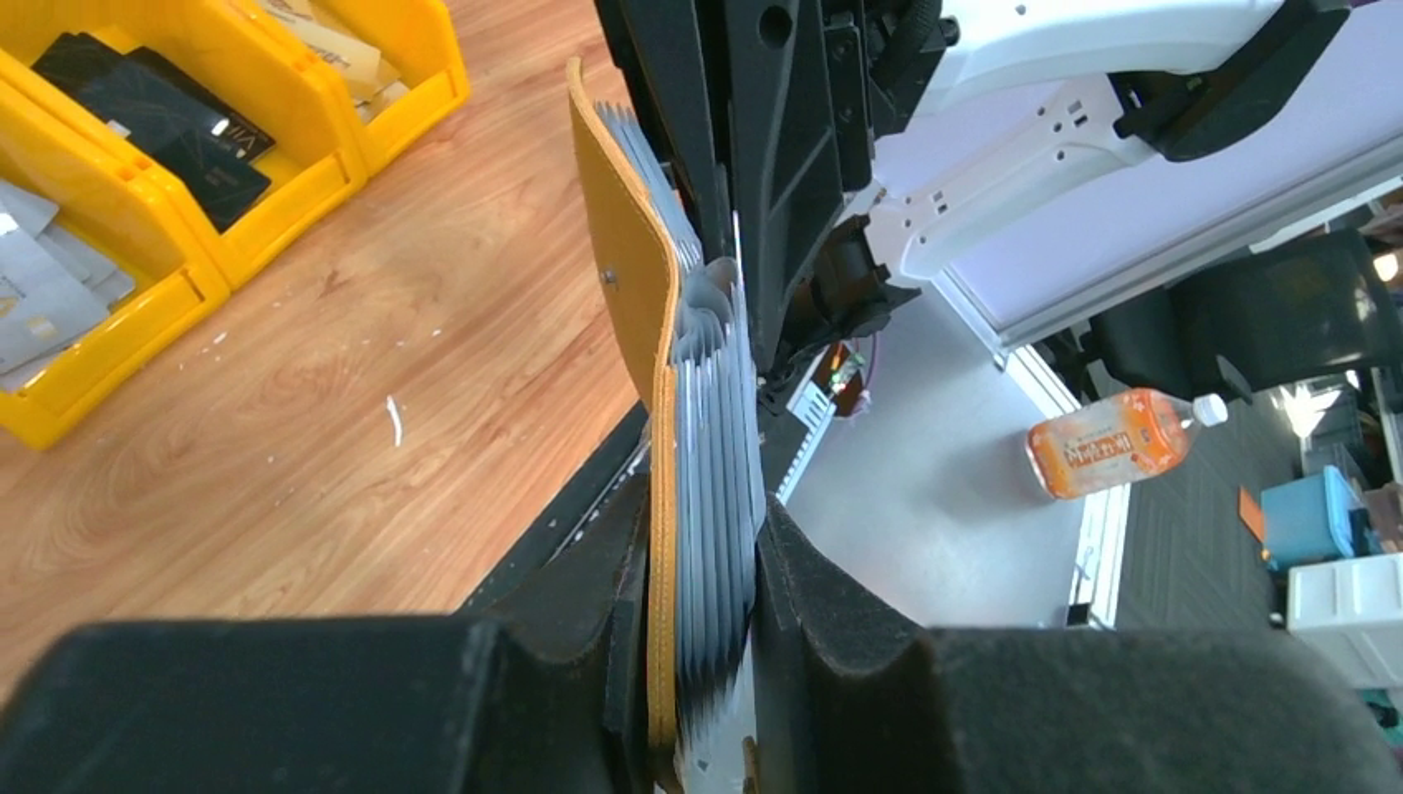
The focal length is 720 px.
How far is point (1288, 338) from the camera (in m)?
2.133
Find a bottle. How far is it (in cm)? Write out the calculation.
Location: (1117, 442)
Endpoints: (1116, 396), (1143, 478)
Apparent size = √((1143 − 1116)² + (478 − 396)²) = 86 px
Actual size ≈ 9.4 cm
Depth = focal length × actual size ÷ apparent size = 720 × 9.4 ÷ 86 = 78.7 cm
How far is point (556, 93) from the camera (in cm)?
63.6
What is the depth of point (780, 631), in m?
0.076
